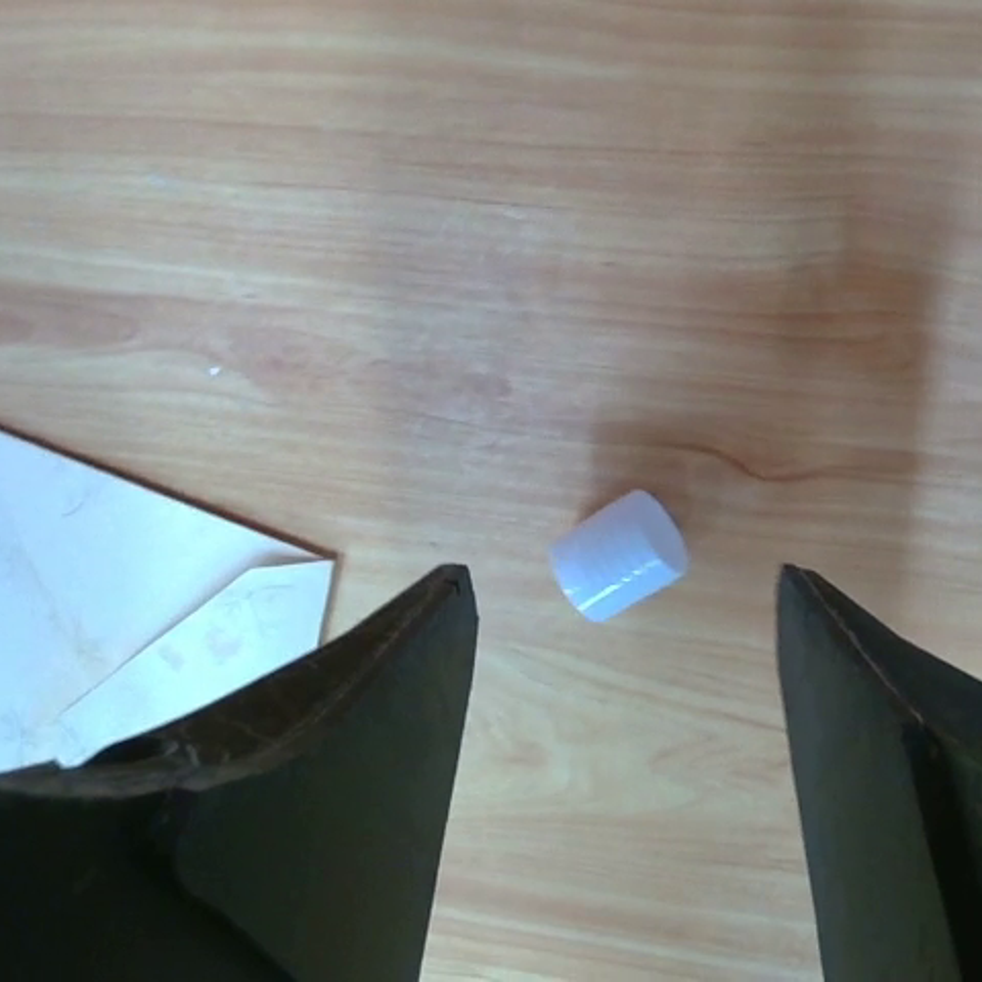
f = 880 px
- if the hand moves 1.6 in straight ahead, does it still fall short of the white cap @ (618, 557)
A) Yes B) No
- B
- How much do the fingers need to go left or right to get in line with the white cap @ (618, 557)?
- right by 0.2 in
